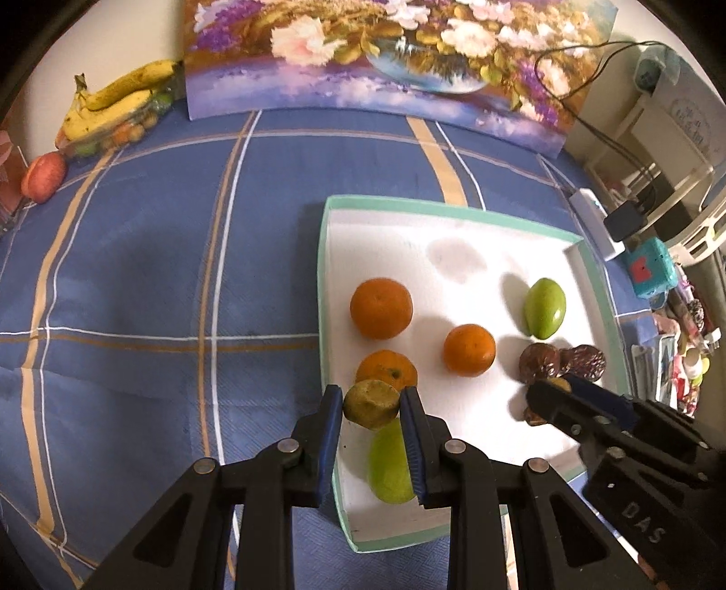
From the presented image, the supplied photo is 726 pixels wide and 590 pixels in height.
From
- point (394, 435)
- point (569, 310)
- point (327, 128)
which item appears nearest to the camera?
point (394, 435)

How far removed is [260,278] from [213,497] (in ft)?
0.510

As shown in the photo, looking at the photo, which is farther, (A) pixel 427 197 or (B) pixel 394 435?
(A) pixel 427 197

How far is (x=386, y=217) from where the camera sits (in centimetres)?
20.7

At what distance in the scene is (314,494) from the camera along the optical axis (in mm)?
60

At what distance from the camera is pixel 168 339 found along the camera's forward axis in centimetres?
15.7

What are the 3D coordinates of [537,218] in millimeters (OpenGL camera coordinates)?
(202, 118, -269)

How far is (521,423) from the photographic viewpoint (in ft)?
0.595

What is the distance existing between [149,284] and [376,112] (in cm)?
32.5

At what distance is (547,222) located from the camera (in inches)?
10.76

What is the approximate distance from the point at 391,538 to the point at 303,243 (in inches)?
8.20

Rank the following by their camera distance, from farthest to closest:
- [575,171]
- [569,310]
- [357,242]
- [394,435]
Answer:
[575,171]
[569,310]
[357,242]
[394,435]

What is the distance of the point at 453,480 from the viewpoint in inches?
2.51

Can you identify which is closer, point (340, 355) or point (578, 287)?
point (340, 355)

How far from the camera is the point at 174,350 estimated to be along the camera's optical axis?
6.12 inches

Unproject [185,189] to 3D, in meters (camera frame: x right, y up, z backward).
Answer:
(-0.168, 0.120, -0.197)

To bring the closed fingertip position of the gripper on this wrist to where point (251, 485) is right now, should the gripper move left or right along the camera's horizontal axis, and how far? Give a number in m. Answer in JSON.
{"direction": "left", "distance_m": 0.029}

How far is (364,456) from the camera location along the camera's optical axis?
0.157m

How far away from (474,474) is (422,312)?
0.145 m

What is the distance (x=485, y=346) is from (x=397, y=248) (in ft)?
0.329

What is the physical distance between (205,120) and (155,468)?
37.4cm

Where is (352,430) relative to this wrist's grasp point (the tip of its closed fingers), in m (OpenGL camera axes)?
(-0.009, -0.034, -0.031)

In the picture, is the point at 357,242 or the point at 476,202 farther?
the point at 476,202

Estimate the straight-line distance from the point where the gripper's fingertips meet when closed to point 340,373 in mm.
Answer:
44

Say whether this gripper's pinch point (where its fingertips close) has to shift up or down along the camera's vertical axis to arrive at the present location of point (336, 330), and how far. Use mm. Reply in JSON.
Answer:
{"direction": "up", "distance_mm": 27}

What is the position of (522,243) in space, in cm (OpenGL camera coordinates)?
(16.0, 7.7, -24.6)

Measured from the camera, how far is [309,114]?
266 mm
